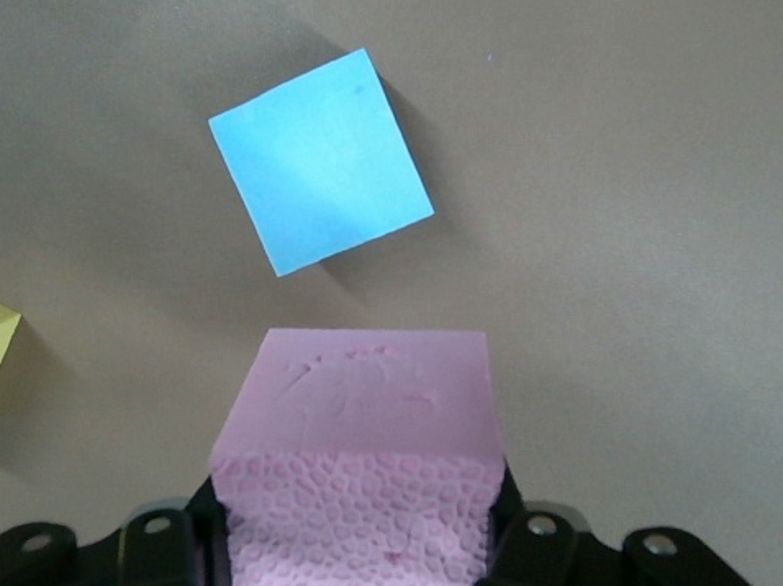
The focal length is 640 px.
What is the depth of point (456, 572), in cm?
12.9
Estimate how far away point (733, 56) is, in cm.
26.7
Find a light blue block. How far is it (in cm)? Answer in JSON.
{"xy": [318, 184], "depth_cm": 22.0}
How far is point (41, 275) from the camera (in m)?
0.284
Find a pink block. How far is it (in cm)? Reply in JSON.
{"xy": [353, 491], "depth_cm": 12.5}
